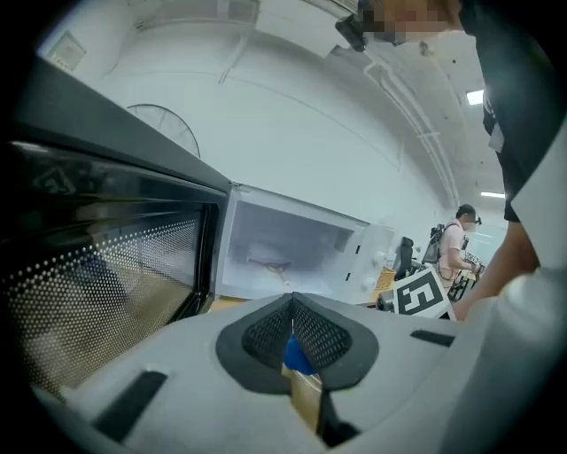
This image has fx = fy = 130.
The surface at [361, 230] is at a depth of 31.7 centimetres.
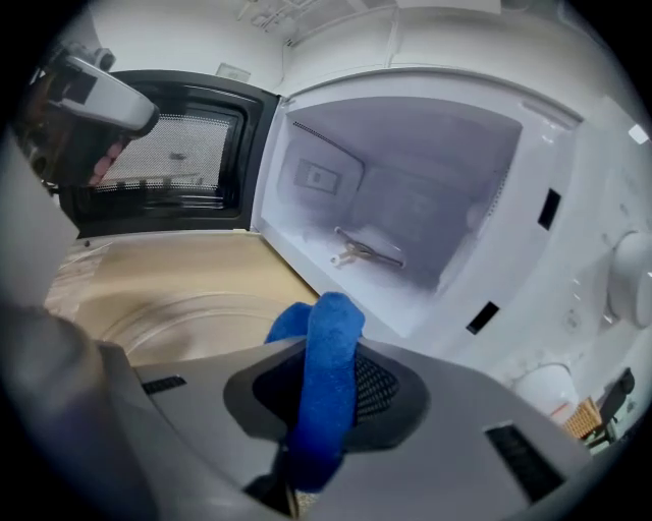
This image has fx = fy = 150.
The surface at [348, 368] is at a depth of 7.9 centimetres.
